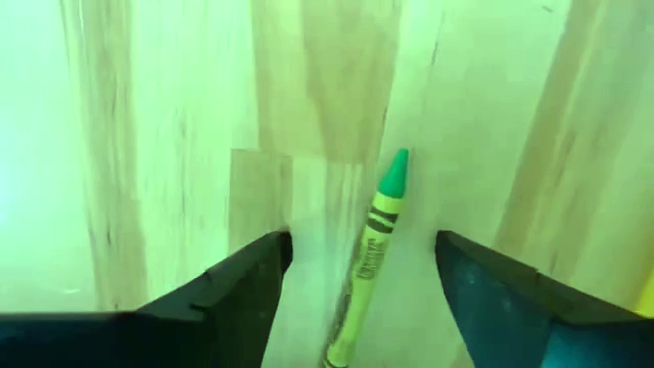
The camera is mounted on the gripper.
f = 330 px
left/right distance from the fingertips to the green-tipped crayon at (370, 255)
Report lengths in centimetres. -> right by 0.2 centimeters
